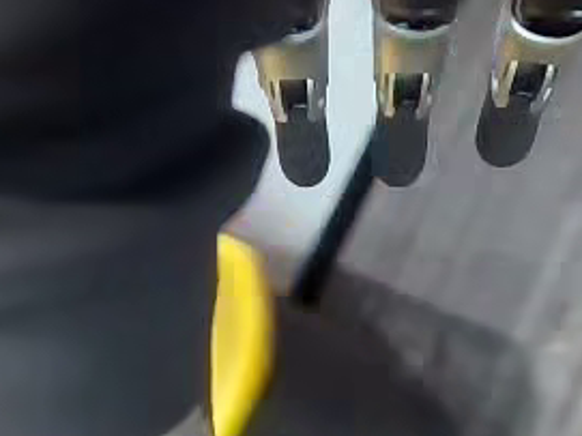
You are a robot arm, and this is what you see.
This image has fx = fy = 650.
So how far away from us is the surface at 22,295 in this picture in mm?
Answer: Approximately 64 mm.
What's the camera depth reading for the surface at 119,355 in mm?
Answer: Approximately 76 mm.
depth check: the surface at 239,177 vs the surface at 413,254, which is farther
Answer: The surface at 413,254.
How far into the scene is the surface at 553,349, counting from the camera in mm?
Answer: Approximately 637 mm.
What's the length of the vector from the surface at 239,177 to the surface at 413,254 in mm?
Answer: Approximately 754 mm.
